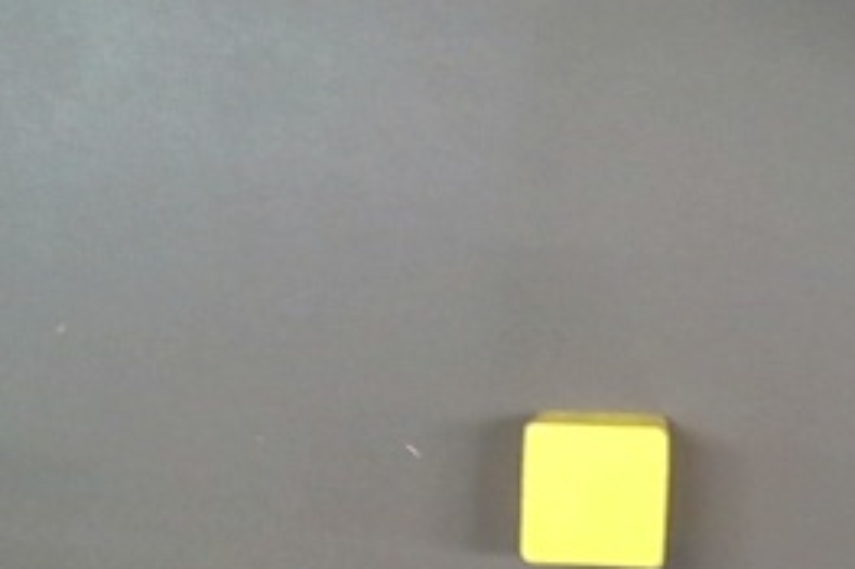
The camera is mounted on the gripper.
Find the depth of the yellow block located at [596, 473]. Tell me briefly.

The yellow block located at [596, 473] has a depth from the camera of 43.4 centimeters.

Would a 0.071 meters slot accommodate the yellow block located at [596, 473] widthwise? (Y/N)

Y

